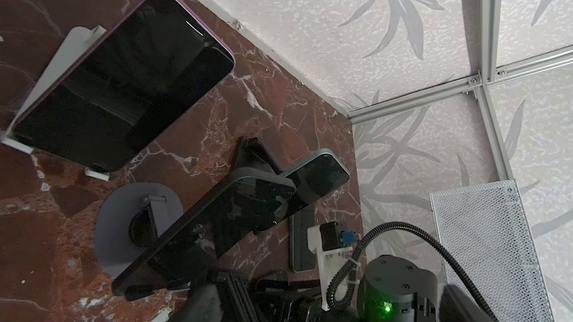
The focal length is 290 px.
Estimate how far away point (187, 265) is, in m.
0.24
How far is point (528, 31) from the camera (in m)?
0.62
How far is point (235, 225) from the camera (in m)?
0.23
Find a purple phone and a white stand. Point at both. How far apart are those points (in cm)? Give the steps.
Purple phone: pixel (159, 60), depth: about 19.9 cm
White stand: pixel (80, 38), depth: about 25.5 cm
Offset across the image: about 10.9 cm
Depth offset = 25.5 - 19.9 = 5.6 cm
Total distance = sqrt(offset across the image^2 + depth offset^2) = sqrt(10.9^2 + 5.6^2) = 12.3 cm
